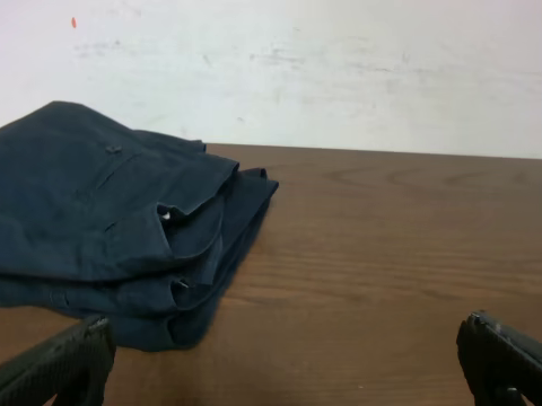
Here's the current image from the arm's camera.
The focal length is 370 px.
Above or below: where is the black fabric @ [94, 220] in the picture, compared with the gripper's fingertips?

above

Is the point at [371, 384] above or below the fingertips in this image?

below

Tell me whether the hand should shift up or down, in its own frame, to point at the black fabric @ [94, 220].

down

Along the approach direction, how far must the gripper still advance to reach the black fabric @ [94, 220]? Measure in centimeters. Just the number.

18.6

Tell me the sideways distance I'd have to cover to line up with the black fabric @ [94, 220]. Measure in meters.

0.155 to the left

